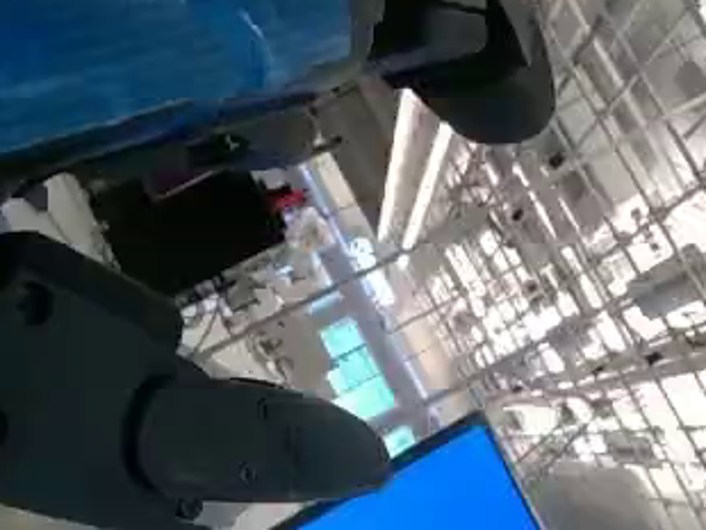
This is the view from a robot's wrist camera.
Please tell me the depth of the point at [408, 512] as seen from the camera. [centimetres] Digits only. 113.8
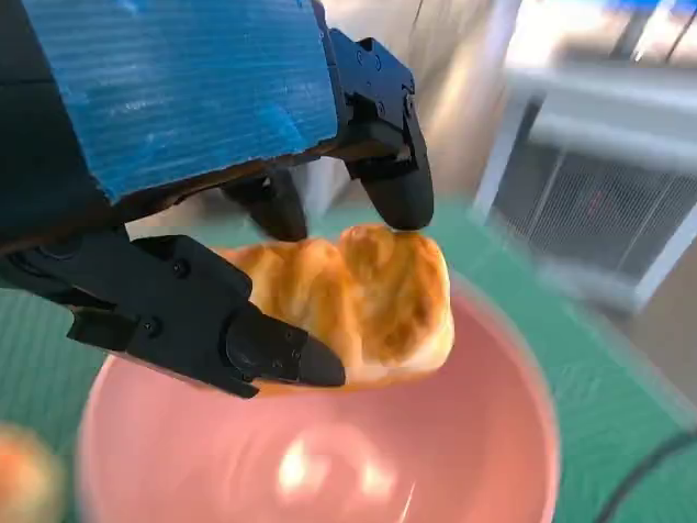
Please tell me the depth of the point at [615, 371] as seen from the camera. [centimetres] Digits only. 33.5
